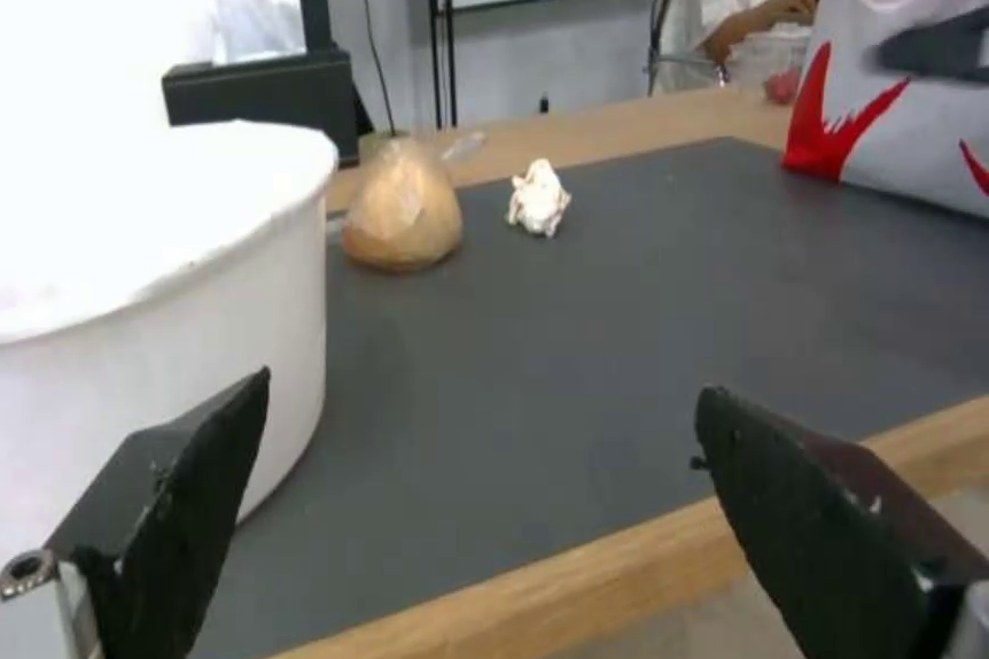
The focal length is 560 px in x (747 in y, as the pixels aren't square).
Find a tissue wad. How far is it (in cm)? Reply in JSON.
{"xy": [402, 226], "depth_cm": 37.7}
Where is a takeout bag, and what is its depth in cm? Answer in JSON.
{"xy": [875, 129], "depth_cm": 42.0}
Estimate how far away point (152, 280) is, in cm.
15.6
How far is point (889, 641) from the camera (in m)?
0.076
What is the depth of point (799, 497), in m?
0.093
